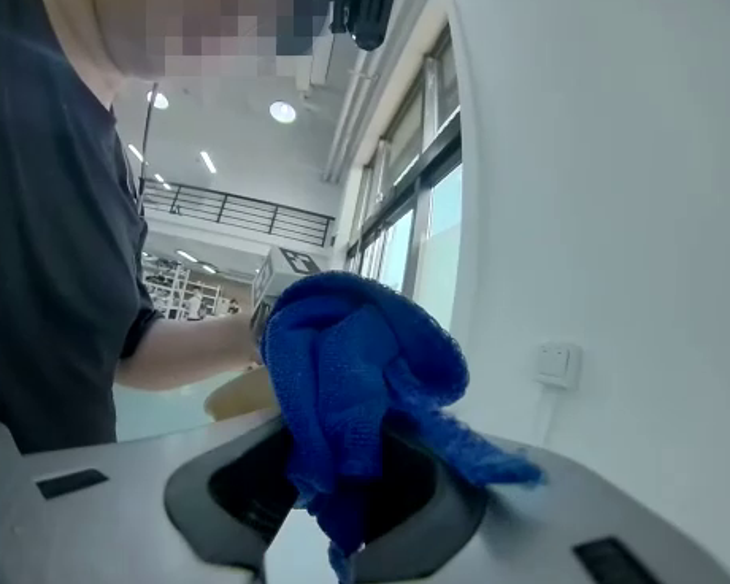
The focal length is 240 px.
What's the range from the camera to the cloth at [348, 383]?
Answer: 8 cm
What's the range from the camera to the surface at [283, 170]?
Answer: 494 cm
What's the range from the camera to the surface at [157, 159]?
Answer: 399 cm
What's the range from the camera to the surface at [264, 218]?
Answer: 502 cm
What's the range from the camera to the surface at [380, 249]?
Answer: 272 cm
